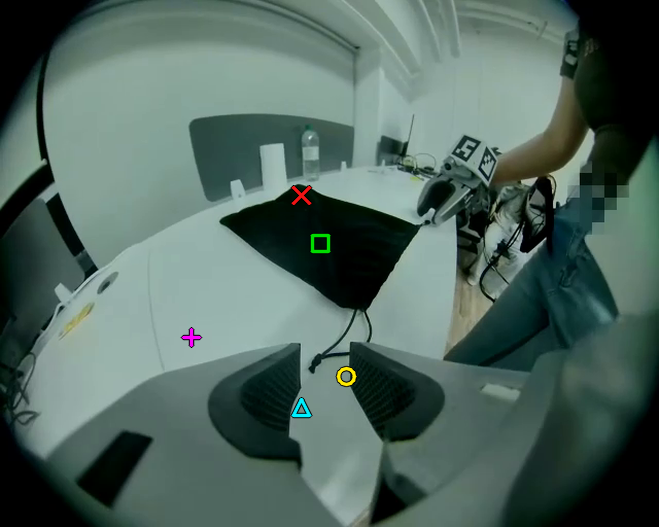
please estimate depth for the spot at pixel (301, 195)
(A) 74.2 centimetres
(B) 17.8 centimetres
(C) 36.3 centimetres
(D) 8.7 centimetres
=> (C)
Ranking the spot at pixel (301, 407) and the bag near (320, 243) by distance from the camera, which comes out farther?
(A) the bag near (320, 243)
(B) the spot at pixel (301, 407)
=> (A)
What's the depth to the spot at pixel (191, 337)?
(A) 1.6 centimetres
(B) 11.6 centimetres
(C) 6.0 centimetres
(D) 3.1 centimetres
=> (B)
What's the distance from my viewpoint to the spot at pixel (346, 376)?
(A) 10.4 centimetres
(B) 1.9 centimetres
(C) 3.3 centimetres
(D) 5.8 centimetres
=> (A)
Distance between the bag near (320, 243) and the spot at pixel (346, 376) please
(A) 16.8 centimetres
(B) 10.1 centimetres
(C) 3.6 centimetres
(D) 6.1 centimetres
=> (A)
